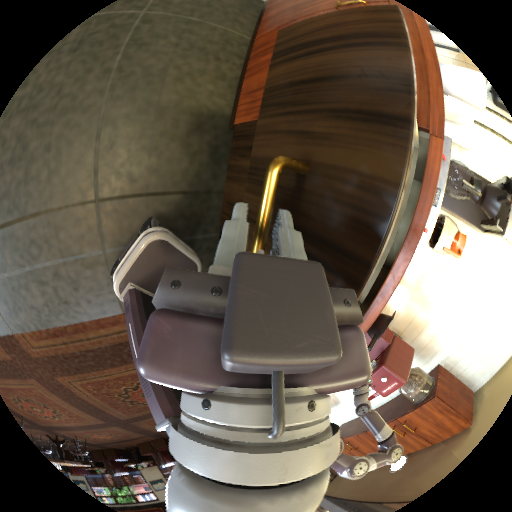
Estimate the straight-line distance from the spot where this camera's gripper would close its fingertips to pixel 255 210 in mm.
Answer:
59

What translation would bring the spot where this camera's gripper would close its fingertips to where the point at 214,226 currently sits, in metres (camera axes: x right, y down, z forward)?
(-0.286, -0.167, 1.004)

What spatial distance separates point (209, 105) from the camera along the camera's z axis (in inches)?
28.12

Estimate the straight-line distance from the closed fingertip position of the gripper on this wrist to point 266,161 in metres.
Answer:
0.078

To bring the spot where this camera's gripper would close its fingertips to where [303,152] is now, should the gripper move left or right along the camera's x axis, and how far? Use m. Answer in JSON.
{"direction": "right", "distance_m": 0.040}

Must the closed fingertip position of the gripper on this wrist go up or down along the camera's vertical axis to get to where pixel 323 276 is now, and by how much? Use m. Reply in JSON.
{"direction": "down", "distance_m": 0.040}

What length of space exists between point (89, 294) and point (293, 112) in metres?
1.327

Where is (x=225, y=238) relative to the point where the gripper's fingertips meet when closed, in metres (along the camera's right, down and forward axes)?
(-0.023, 0.022, -0.048)

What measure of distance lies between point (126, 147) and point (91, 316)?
111.2cm

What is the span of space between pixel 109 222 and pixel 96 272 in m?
0.330

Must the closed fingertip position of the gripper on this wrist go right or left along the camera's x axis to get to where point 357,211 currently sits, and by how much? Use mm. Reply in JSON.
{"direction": "right", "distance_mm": 73}

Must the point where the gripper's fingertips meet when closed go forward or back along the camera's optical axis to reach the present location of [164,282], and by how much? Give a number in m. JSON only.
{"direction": "back", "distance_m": 0.088}

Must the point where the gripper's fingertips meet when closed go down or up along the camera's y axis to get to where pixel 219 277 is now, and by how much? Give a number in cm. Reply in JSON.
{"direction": "down", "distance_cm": 4.2}

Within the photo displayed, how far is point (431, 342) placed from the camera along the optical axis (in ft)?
2.040

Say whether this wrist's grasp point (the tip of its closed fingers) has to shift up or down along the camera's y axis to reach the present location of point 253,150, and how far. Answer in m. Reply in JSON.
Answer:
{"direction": "up", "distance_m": 0.099}

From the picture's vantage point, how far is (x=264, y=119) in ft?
0.544

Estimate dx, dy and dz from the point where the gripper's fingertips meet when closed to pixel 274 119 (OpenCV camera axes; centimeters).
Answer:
(1.6, -12.0, 0.0)

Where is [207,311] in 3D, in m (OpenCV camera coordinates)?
(-0.018, 0.021, 0.062)

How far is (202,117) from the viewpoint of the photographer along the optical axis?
0.737m

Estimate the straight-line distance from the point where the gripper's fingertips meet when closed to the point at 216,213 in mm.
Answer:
1032
